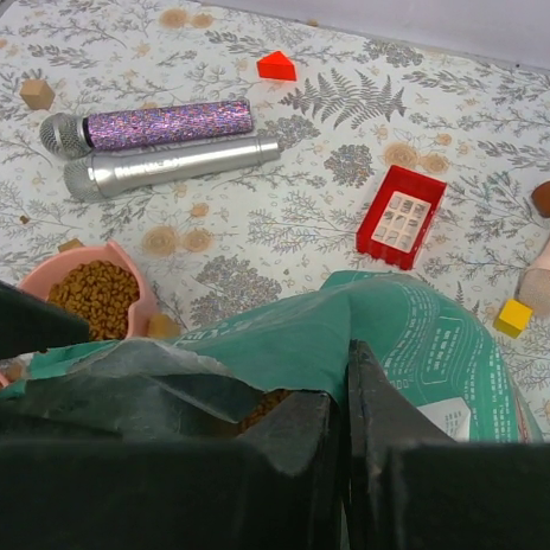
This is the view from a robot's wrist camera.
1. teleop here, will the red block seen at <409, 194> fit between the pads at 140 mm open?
Yes.
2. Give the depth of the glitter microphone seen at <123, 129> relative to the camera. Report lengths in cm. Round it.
57 cm.
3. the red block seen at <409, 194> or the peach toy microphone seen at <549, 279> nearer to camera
The peach toy microphone.
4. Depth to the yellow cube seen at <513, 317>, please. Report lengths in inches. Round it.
19 in.
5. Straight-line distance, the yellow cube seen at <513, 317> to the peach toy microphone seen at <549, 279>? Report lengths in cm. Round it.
5 cm.
